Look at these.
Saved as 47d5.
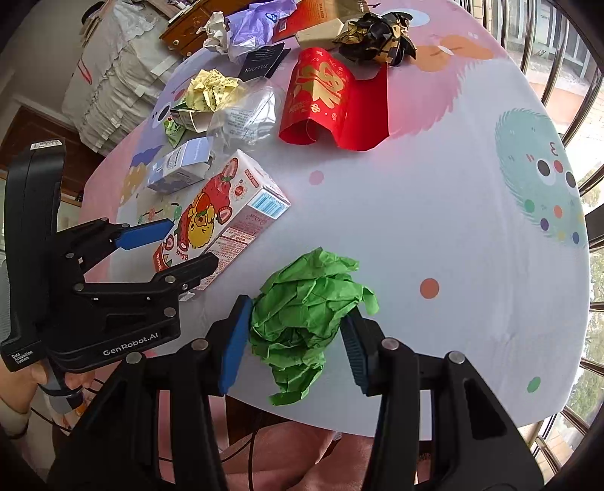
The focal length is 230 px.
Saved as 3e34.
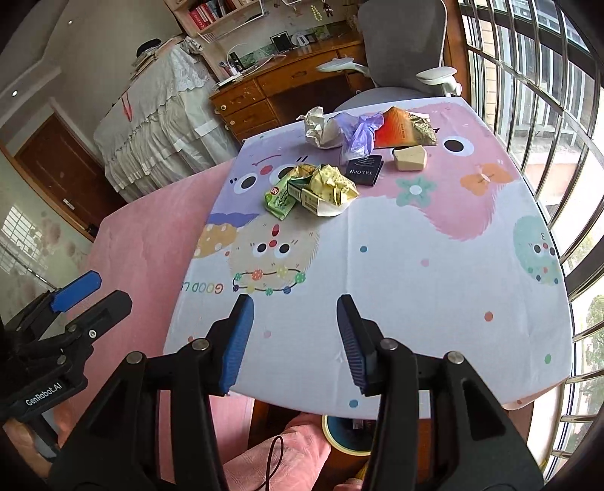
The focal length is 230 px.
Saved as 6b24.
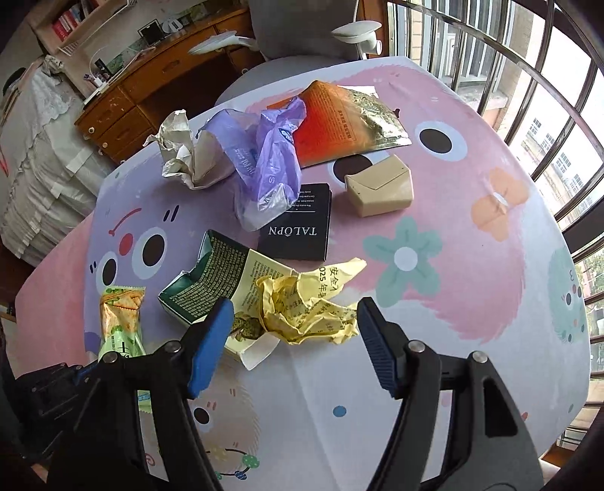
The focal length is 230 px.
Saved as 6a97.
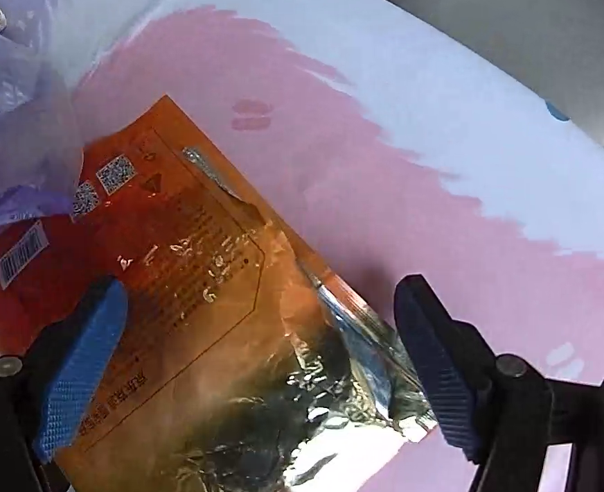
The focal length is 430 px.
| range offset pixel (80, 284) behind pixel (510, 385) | 60 millimeters |
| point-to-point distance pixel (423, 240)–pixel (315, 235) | 41 millimeters |
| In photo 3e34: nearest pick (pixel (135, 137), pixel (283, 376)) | pixel (283, 376) |
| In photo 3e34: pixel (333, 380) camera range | 258 millimeters |
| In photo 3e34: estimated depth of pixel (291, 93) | 1389 millimeters |
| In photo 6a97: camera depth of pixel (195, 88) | 179 millimeters |
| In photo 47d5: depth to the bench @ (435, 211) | 141 millimeters |
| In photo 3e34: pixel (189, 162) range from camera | 1787 millimeters |
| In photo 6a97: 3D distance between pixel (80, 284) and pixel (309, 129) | 109 millimeters |
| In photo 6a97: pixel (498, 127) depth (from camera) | 166 millimeters |
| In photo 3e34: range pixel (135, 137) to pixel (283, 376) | 2388 millimeters |
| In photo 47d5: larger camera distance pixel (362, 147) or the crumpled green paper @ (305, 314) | pixel (362, 147) |
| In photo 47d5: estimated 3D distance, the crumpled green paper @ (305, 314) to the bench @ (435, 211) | 113 millimeters |
